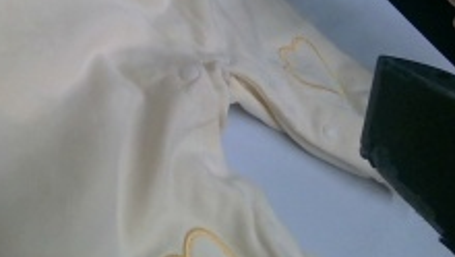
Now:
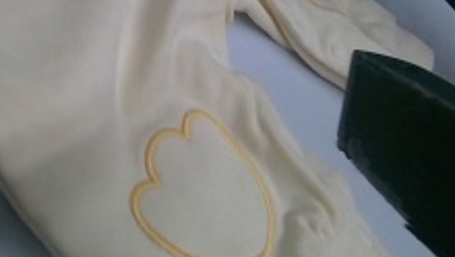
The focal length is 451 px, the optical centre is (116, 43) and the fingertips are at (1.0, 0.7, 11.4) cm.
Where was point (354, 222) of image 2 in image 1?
out of view
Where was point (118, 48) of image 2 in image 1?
[118, 175]
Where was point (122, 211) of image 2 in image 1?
out of view
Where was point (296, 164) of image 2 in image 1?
out of view
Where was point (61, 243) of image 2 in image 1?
out of view
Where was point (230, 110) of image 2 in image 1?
[229, 224]
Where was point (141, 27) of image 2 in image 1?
[138, 147]
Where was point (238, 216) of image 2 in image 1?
out of view
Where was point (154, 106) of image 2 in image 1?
[155, 231]
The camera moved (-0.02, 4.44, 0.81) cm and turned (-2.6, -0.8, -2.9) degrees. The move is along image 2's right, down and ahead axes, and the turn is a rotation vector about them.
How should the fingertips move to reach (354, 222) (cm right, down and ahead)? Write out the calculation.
In image 1: out of view, so can't triangulate
Depth by eye ≈ 18.8 cm
Right of the camera ≈ 10.1 cm
Down from the camera ≈ 7.5 cm
From the fingertips = (right, down, depth) - fingertips = (10.1, 7.5, 18.8) - (1.0, 0.7, 11.4) = (9.1, 6.8, 7.4) cm
Between the fingers? no
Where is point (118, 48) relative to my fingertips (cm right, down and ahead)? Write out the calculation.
In image 1: (118, 175)
Lens distortion: small
Without the rotation = (118, 175) rotated by (2.6, 0.8, 2.9) degrees = (118, 153)
Shift in y = 153 - 48 = 105 px
Pixels from centre = 153 - 43 = 110 px
Depth = (focal length · move down - pixels from centre · move ahead) / shift = (451 · 4.44 - 110 · 0.81) / 105 = (2002.44 - 89.1) / 105 = 1913.34 / 105 = 18.2 cm
Right of the camera = (x - centre x) · depth / focal length = (118 - 116) · 18.2 / 451 = 0.1 cm
Down from the camera = (y - centre y) · depth / focal length = (48 - 43) · 18.2 / 451 = 0.2 cm
From the fingertips = (right, down, depth) - fingertips = (0.1, 0.2, 18.2) - (1.0, 0.7, 11.4) = (-0.9, -0.5, 6.8) cm
Between the fingers? no
